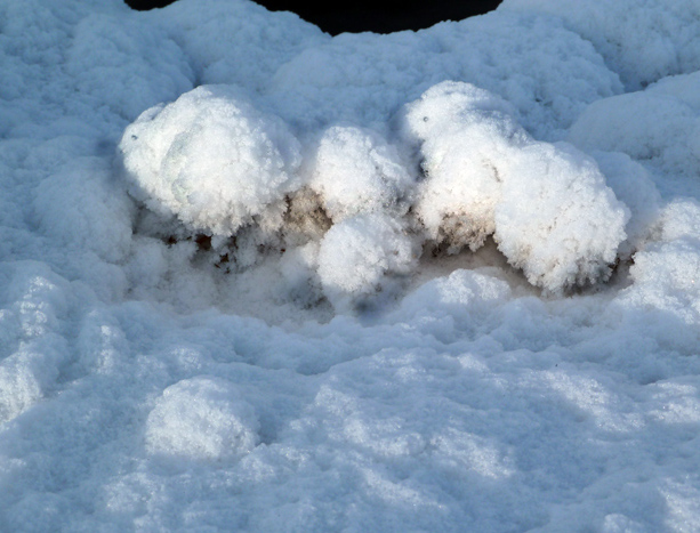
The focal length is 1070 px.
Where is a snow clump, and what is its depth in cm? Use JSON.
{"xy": [512, 190], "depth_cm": 94.2}
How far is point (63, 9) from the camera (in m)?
1.223
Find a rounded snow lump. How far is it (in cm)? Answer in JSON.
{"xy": [210, 161], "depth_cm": 93.4}
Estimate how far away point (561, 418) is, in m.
0.769
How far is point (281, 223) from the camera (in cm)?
98.0
